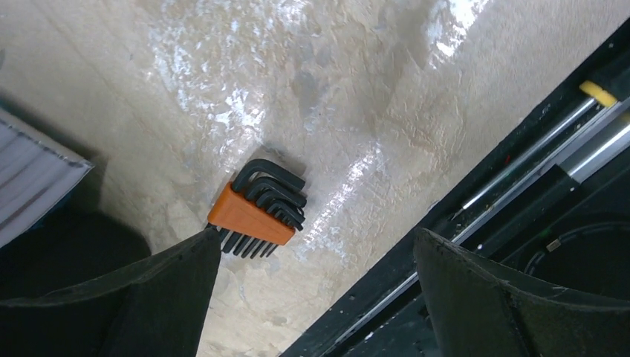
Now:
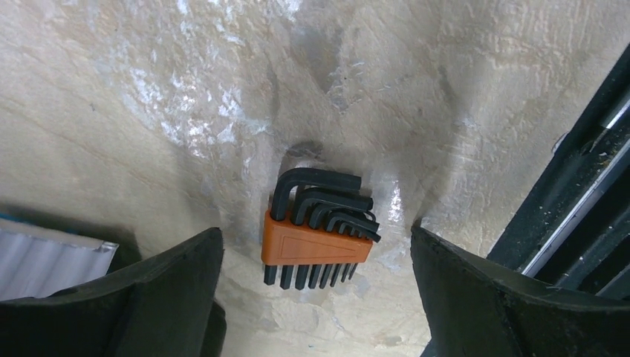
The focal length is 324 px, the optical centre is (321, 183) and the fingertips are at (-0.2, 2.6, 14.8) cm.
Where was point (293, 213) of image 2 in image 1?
[247, 190]
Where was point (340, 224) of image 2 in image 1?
[278, 210]
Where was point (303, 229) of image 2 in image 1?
[250, 204]
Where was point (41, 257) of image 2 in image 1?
[20, 152]
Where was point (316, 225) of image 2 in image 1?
[260, 205]
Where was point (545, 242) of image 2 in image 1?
[410, 276]
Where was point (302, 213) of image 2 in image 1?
[254, 192]
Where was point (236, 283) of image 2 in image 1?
[174, 232]
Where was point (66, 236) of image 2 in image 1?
[52, 142]
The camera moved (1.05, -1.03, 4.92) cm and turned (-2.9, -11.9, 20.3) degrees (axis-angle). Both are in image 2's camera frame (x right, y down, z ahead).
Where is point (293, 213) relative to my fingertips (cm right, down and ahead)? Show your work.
Match in image 1: (247, 190)
Lens distortion: small
Corrected for the turn = (247, 190) rotated by (2.9, 11.9, -20.3) degrees = (318, 187)
Disparity in y = 187 - 213 = -26 px
Pixels from centre = 187 - 183 = 4 px
Depth = (focal length * move down - pixels from centre * move ahead) / disparity = (324 * (-1.03) - 4 * 4.92) / (-26) = (-333.72 - 19.68) / (-26) = -353.4 / (-26) = 13.6 cm
Right of the camera = (x - centre x) * depth / focal length = (293 - 321) * 13.6 / 324 = -1.2 cm
Down from the camera = (y - centre y) * depth / focal length = (213 - 183) * 13.6 / 324 = 1.3 cm
From the fingertips = (right, down, depth) - fingertips = (-1.2, 1.3, 13.6) - (-0.2, 2.6, 14.8) = (-1.0, -1.3, -1.2) cm
Is that point where the fingertips would close? no
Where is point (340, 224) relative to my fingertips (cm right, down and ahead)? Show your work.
Match in image 1: (278, 210)
Lens distortion: small
Corrected for the turn = (278, 210) rotated by (2.9, 11.9, -20.3) degrees = (353, 195)
Disparity in y = 195 - 224 = -29 px
Pixels from centre = 195 - 183 = 12 px
Depth = (focal length * move down - pixels from centre * move ahead) / disparity = (324 * (-1.03) - 12 * 4.92) / (-29) = (-333.72 - 59.04) / (-29) = -392.76 / (-29) = 13.5 cm
Right of the camera = (x - centre x) * depth / focal length = (340 - 321) * 13.5 / 324 = 0.8 cm
Down from the camera = (y - centre y) * depth / focal length = (224 - 183) * 13.5 / 324 = 1.7 cm
From the fingertips = (right, down, depth) - fingertips = (0.8, 1.7, 13.5) - (-0.2, 2.6, 14.8) = (1.0, -0.9, -1.3) cm
Is that point where the fingertips would close? maybe
